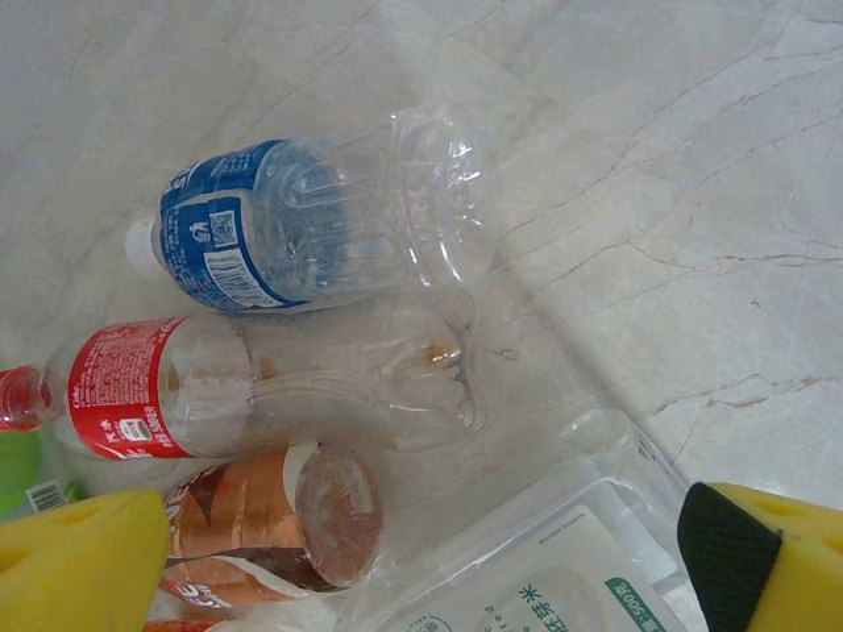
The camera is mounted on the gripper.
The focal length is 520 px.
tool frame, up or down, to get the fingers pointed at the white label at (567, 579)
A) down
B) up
A) down
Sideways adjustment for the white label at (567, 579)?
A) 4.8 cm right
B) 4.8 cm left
A) 4.8 cm right
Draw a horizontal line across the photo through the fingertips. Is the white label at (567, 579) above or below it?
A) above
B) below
B) below
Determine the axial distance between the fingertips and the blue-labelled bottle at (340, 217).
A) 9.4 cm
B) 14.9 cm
A) 9.4 cm
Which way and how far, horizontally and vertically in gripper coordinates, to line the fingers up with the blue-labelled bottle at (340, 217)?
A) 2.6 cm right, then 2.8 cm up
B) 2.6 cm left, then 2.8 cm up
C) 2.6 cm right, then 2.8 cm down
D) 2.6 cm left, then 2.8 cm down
B) 2.6 cm left, then 2.8 cm up
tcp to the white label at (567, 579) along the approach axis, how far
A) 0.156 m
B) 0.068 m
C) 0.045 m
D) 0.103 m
C) 0.045 m
